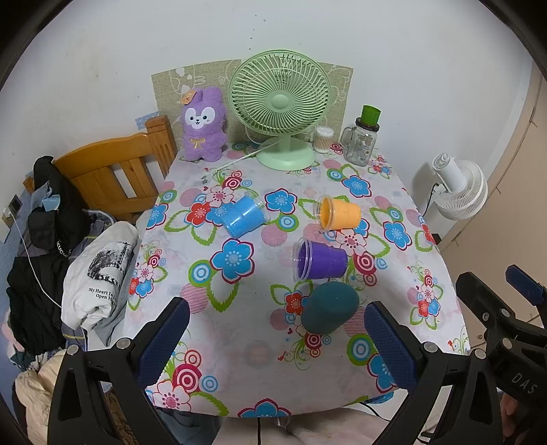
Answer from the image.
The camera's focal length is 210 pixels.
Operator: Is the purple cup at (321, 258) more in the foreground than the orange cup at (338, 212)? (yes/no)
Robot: yes
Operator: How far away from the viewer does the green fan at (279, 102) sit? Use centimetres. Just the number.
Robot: 36
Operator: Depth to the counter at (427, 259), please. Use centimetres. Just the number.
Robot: 40
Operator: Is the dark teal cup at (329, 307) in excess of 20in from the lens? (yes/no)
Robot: no
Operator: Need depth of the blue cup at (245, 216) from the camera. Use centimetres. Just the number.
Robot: 39
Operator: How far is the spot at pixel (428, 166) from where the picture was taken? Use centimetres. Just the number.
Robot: 75
